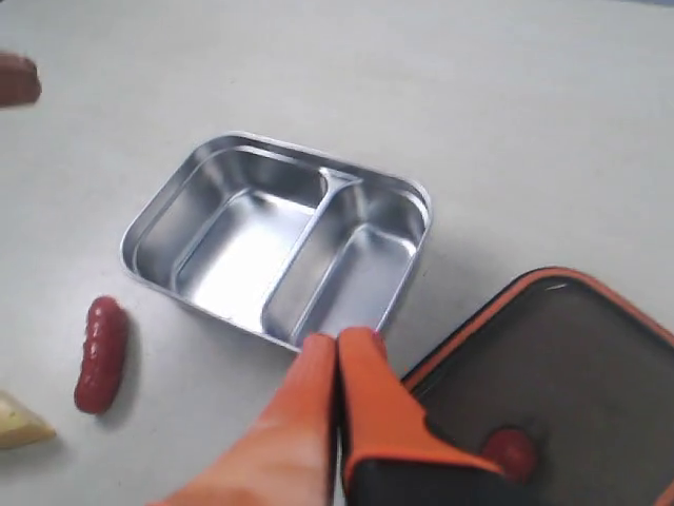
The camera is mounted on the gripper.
Give the pixel coordinates of the steel lunch box.
(280,238)

is there a red sausage here
Answer yes or no.
Yes

Need depth of the yellow cheese at (19,421) from the camera. Measure in cm.
~37.1 cm

